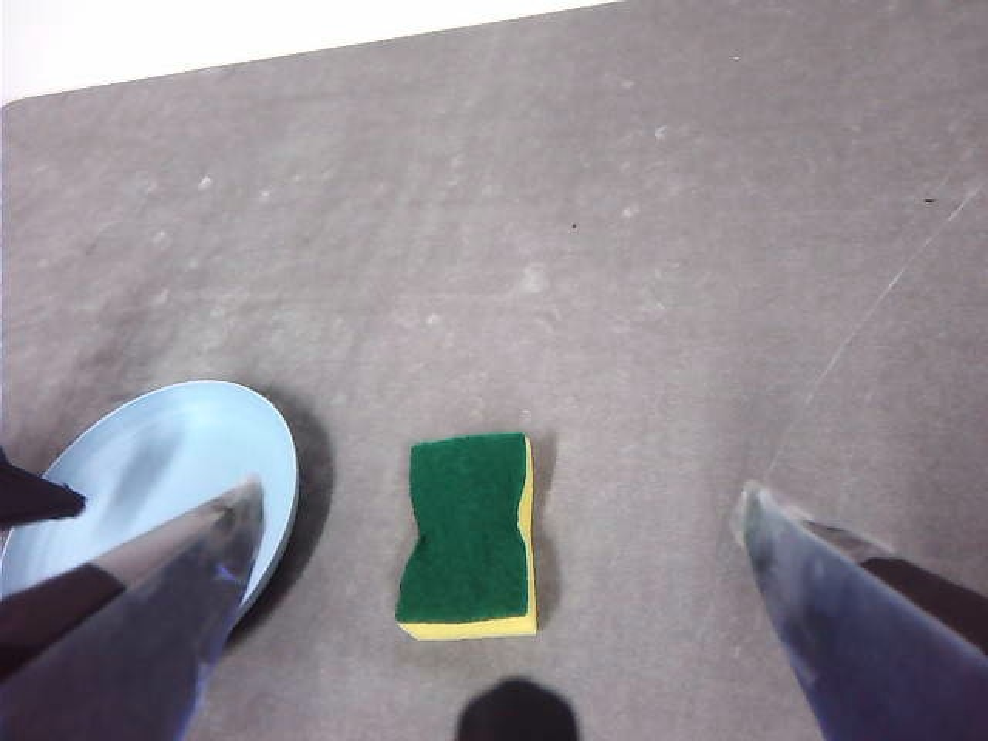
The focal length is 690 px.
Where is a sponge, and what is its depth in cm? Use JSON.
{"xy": [466, 533], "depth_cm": 35.8}
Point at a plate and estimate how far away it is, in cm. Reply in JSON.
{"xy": [172, 465], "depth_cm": 46.5}
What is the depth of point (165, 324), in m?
0.557
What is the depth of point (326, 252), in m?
0.558
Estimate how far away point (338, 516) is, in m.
0.418
